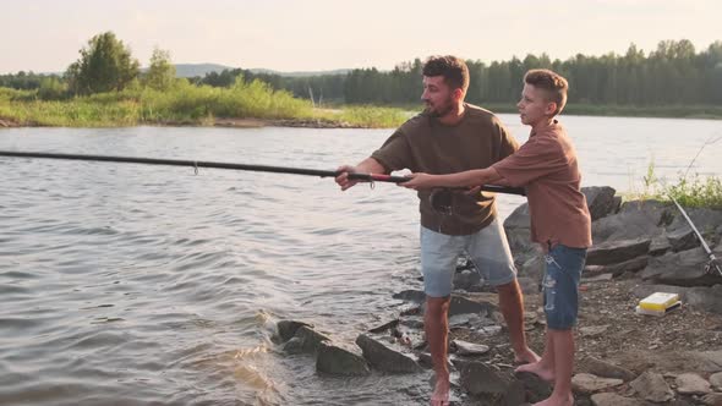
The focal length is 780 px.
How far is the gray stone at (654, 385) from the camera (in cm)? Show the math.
Edge pixels: (630, 389), (672, 389)
Actual size ~ 25.3 cm
Size in pixels = 672 - 630 = 42 px
Depth = focal length * actual size / size in pixels = 780 * 25.3 / 42 = 469.9 cm
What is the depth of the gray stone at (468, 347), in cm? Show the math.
Edge pixels: (451, 343), (489, 350)
Actual size ~ 30.1 cm
Size in pixels = sqrt((489 - 451)**2 + (350 - 343)**2) = 39 px
Depth = focal length * actual size / size in pixels = 780 * 30.1 / 39 = 602.0 cm
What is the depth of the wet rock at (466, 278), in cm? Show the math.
Edge pixels: (454, 281), (482, 281)
Actual size ~ 31.4 cm
Size in pixels = 482 - 454 = 28 px
Depth = focal length * actual size / size in pixels = 780 * 31.4 / 28 = 874.7 cm
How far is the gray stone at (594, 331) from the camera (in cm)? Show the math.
Edge pixels: (578, 330), (609, 326)
Actual size ~ 25.0 cm
Size in pixels = sqrt((609 - 578)**2 + (330 - 326)**2) = 31 px
Depth = focal length * actual size / size in pixels = 780 * 25.0 / 31 = 629.0 cm
